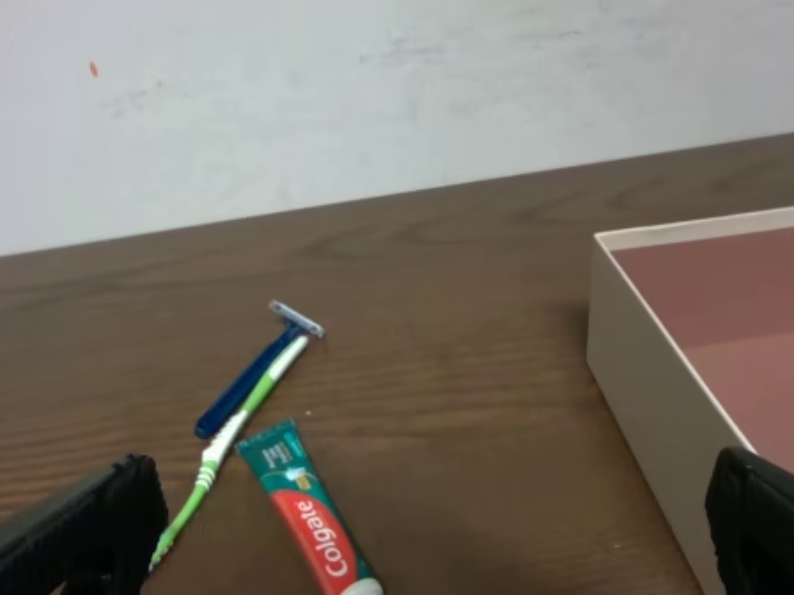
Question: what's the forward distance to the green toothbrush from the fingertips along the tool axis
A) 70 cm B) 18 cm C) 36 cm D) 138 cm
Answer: B)

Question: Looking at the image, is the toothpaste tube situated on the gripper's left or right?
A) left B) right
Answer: A)

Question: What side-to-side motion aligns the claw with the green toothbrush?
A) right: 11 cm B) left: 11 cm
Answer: B)

